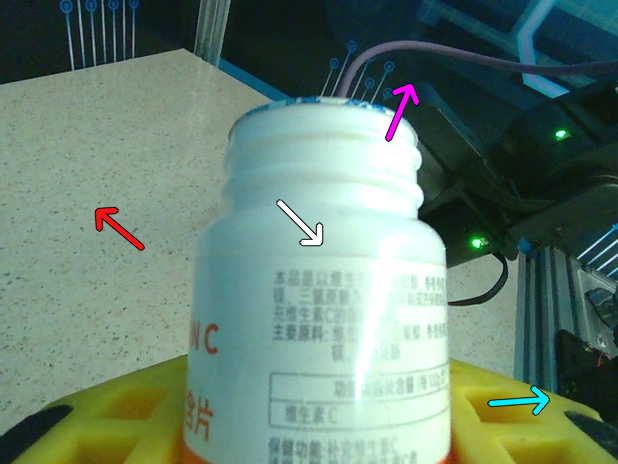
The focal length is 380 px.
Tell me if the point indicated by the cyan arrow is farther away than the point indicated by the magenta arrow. Nope.
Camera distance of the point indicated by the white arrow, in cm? 5
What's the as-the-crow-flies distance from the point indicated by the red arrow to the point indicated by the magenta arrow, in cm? 51
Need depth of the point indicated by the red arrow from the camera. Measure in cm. 38
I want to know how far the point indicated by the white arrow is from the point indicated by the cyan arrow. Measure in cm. 5
